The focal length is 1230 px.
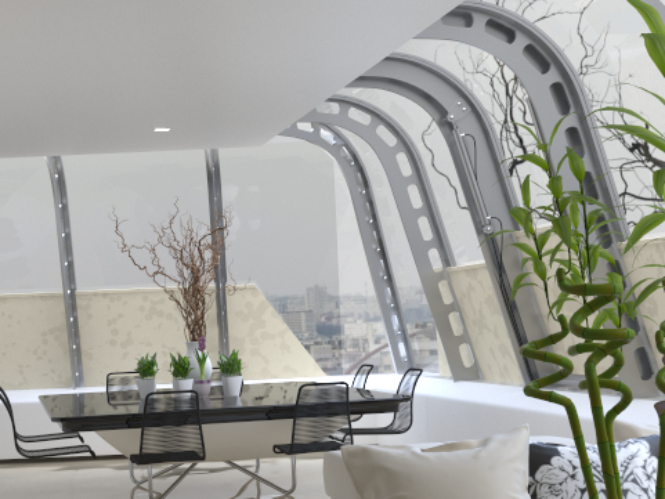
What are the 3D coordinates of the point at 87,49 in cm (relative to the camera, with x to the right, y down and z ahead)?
(-138, -112, 694)

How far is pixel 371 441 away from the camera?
1223 centimetres

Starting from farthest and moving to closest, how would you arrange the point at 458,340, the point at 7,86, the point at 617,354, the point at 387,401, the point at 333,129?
1. the point at 333,129
2. the point at 458,340
3. the point at 387,401
4. the point at 7,86
5. the point at 617,354

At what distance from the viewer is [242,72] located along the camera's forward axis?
7.79 meters

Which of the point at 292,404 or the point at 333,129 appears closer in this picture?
the point at 292,404

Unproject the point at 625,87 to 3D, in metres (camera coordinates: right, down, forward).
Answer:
(1.73, -0.95, 7.39)

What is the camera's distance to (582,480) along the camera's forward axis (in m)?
3.78

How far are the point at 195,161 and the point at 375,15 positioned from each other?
5.91 meters

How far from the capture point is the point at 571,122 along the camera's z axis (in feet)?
25.9

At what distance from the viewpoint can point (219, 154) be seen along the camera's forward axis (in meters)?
12.2

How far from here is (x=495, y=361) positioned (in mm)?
10474

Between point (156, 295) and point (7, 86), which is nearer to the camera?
point (7, 86)

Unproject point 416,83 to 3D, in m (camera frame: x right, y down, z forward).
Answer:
(0.62, -1.22, 9.20)

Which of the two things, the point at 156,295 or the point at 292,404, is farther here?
the point at 156,295

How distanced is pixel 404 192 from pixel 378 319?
7.39 ft

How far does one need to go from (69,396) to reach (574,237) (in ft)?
28.4

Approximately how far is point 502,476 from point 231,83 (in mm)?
4904

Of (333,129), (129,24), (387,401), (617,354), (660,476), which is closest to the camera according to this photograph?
(660,476)

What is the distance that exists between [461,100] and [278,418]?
278 cm

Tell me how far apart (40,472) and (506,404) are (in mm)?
4731

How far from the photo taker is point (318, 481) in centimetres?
994

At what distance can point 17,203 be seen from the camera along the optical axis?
12.3 metres

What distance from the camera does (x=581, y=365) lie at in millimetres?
8944
